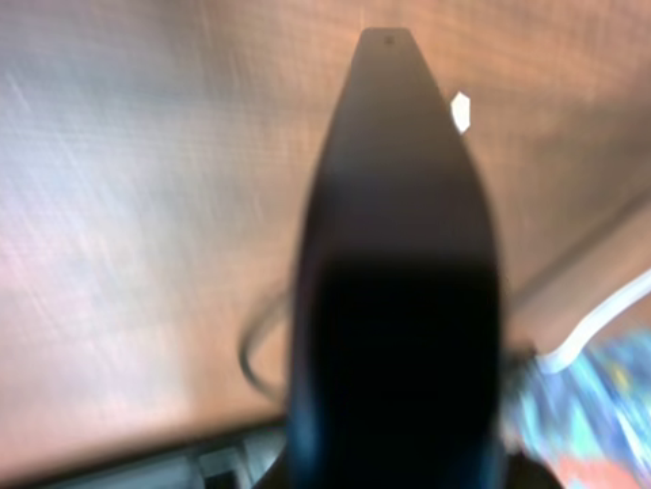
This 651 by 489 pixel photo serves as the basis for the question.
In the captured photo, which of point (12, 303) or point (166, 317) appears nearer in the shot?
point (12, 303)

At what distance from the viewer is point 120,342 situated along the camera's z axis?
24.2cm

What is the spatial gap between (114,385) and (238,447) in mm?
149

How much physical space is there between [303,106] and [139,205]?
0.253ft

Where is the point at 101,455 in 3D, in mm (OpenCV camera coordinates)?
(-38, 36, 76)

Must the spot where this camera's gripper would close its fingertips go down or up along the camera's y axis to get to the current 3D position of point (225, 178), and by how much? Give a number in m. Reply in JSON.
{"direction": "up", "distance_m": 0.061}

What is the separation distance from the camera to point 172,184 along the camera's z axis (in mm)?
180

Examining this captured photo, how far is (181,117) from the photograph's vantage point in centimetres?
16.1

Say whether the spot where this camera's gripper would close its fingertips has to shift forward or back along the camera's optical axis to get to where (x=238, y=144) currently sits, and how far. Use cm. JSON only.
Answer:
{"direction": "forward", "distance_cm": 8.2}

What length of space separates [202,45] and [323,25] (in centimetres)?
4.2

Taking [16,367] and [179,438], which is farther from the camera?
[179,438]

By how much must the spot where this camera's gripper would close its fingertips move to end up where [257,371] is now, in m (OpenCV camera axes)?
(-0.054, 0.057, 0.225)

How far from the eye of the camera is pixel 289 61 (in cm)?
15.9

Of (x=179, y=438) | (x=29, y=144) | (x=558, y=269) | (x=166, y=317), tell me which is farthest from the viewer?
(x=558, y=269)

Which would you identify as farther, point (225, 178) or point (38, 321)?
point (38, 321)

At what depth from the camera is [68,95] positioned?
142 millimetres

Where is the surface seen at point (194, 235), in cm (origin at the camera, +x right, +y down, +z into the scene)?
(-5.9, -0.4, 20.4)

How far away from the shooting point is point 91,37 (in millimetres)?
133

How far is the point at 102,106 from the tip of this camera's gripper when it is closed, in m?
0.123

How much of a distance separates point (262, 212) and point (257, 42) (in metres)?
0.080

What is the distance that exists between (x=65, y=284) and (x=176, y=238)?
5.1 centimetres

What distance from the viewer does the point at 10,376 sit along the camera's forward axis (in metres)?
0.231

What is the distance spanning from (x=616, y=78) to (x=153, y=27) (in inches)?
9.04

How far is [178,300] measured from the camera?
9.23 inches

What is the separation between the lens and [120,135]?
0.518 ft

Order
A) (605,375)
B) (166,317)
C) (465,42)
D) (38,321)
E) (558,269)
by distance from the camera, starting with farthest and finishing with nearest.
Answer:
(605,375)
(558,269)
(166,317)
(38,321)
(465,42)

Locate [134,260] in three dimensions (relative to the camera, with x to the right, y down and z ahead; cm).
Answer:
(-8.5, 0.7, 20.3)
